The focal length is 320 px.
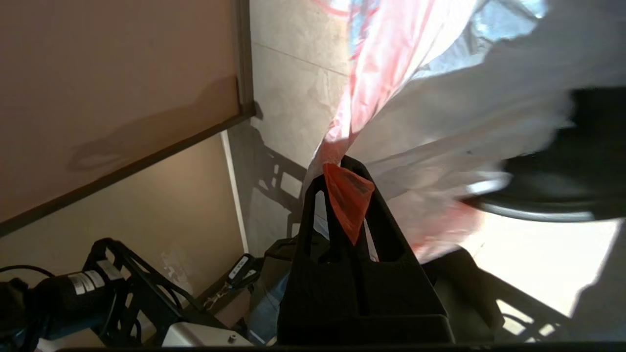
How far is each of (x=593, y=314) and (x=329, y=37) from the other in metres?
0.668

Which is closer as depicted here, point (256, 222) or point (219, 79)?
point (219, 79)

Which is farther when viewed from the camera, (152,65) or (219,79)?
(219,79)

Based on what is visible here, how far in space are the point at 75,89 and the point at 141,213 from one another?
0.495 meters

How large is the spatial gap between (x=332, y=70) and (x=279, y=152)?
30.3cm

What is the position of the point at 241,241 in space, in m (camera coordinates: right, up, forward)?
(-0.289, -0.261, 1.265)

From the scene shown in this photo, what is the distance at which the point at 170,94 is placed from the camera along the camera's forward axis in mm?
621

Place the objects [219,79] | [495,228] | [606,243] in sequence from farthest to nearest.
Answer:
[219,79] > [495,228] > [606,243]

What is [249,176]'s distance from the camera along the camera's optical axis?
1003 millimetres

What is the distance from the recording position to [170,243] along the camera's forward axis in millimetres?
986

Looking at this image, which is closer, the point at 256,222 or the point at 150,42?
the point at 150,42

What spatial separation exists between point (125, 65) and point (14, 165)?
0.224m

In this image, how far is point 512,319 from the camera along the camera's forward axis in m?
0.632

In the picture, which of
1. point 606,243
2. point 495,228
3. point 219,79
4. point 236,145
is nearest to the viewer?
point 606,243

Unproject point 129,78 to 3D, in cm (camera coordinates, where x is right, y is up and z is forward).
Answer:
(-31.7, 16.9, 54.3)

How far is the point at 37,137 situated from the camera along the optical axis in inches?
18.56

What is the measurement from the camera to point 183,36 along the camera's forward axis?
1.935 feet

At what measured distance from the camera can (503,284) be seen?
60.7 centimetres

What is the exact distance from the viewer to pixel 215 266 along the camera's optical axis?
1208mm

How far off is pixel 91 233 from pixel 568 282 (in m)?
1.044

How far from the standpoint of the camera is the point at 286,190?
3.004 ft

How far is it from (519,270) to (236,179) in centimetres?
82.2

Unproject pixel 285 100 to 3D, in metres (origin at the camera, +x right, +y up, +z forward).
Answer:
(-0.065, 0.179, 0.747)
